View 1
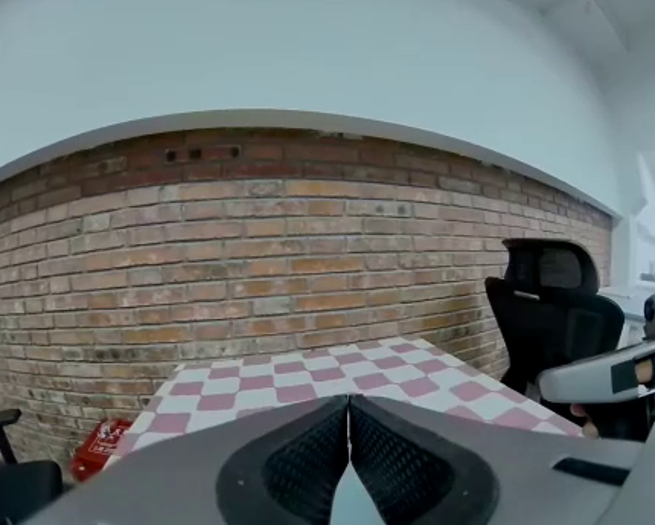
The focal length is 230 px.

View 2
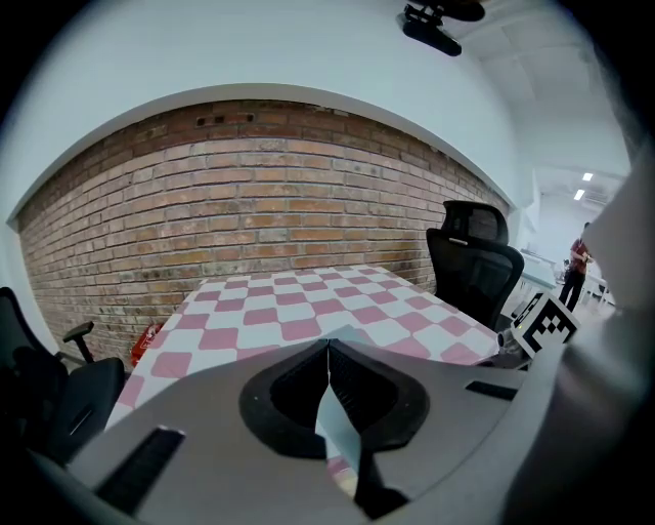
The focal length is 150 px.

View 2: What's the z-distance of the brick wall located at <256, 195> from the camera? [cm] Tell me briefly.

Roughly 52 cm.

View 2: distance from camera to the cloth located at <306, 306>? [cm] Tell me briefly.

41 cm.

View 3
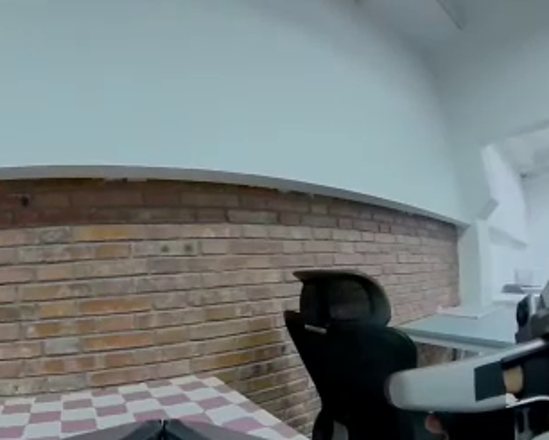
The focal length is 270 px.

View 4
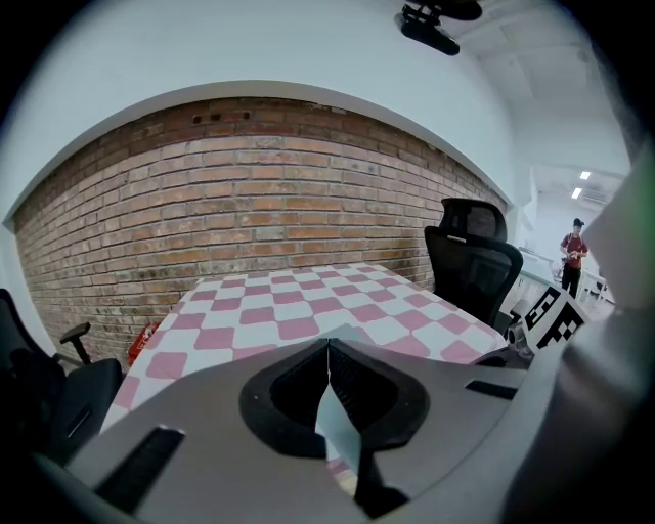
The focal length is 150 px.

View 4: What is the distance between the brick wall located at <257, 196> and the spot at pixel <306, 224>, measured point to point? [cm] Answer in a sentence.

The distance is about 22 cm.

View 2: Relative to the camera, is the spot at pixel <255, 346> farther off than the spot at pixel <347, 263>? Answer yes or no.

No.

